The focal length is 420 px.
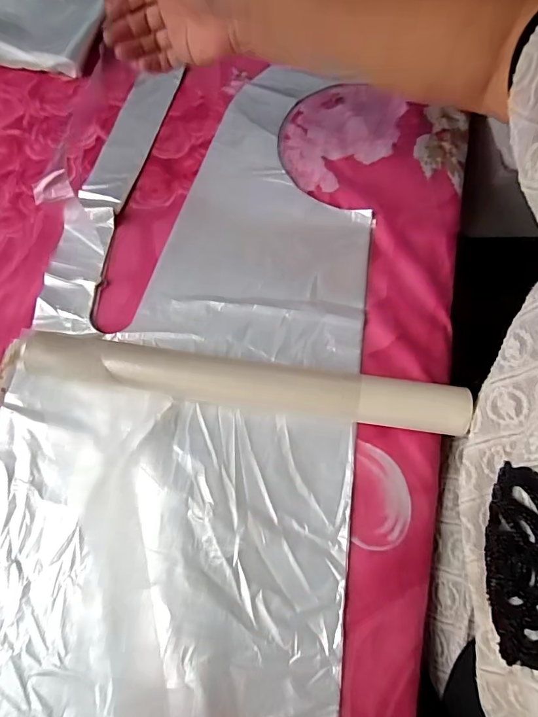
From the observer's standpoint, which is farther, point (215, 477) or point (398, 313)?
point (398, 313)

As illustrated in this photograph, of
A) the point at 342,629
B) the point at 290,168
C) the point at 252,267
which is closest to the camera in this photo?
the point at 342,629

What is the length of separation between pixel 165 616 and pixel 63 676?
0.262 feet

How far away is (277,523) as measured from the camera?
13.06 inches

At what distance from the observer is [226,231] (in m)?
0.43

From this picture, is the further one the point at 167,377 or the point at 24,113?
the point at 24,113

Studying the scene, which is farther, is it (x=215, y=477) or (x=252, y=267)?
(x=252, y=267)

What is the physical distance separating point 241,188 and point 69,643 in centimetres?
42.5

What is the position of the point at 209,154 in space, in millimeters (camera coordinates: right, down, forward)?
(-63, -218, 450)

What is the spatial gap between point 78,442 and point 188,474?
9.9 cm

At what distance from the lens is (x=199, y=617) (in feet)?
1.01

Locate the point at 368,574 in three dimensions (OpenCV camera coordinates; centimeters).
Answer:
(7.6, 16.5, 32.1)

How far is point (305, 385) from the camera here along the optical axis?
1.124 feet

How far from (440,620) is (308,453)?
0.16 metres

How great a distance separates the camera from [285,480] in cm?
34.3

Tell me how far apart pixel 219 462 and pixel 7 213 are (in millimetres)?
340

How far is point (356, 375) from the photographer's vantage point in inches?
13.46

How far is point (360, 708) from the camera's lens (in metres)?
0.29

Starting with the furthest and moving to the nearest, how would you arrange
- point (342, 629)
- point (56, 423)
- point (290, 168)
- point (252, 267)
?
point (290, 168), point (252, 267), point (56, 423), point (342, 629)

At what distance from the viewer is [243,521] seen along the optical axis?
1.088 ft

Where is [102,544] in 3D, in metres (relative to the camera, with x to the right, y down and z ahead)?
(-0.128, 0.143, 0.324)

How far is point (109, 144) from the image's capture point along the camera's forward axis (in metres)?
0.47

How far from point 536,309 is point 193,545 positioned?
294mm
